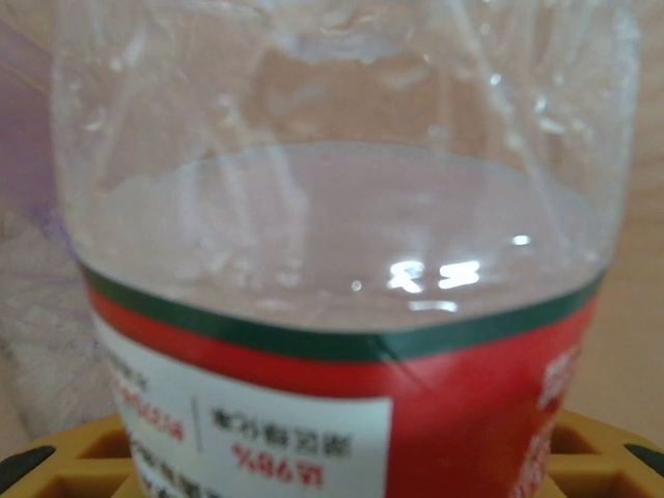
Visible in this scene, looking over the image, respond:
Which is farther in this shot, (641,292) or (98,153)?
(641,292)

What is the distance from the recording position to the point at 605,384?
0.275 metres

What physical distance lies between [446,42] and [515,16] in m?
0.055

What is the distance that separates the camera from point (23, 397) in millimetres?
209

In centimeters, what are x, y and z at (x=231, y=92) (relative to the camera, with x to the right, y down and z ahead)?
(-5.5, -9.0, 23.5)

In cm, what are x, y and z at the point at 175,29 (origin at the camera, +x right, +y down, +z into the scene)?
(-8.6, -12.4, 22.9)

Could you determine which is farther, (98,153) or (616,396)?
(616,396)

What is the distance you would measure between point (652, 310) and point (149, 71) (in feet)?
1.169

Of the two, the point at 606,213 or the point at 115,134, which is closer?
the point at 115,134

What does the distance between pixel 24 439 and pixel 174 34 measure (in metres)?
0.232

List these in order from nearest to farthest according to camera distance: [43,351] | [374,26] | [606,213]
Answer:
[43,351], [374,26], [606,213]

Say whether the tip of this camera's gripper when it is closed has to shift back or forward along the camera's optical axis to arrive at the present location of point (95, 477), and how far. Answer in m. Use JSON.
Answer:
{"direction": "back", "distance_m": 0.035}

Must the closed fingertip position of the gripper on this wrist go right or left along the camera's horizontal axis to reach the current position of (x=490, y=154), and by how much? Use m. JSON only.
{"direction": "right", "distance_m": 0.106}

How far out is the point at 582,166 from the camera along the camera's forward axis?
11.19 inches

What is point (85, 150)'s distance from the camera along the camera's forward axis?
21.6 centimetres

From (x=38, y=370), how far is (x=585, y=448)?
0.245m

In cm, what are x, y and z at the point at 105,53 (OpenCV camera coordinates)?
(-12.1, -10.7, 22.0)

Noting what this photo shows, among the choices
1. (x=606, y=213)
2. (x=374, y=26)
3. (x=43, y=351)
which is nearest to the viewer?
(x=43, y=351)

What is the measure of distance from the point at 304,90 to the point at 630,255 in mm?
249

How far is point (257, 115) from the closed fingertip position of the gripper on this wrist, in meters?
0.187

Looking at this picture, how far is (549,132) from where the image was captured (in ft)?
0.918

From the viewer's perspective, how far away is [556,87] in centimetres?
28.1

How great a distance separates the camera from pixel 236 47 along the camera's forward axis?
23.7 cm

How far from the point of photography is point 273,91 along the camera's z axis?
0.787 ft

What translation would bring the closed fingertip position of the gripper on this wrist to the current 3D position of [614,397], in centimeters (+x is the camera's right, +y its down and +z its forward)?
(19.3, 6.6, 18.1)

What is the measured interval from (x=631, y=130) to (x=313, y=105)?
23.0 cm

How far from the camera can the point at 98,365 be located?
219 millimetres
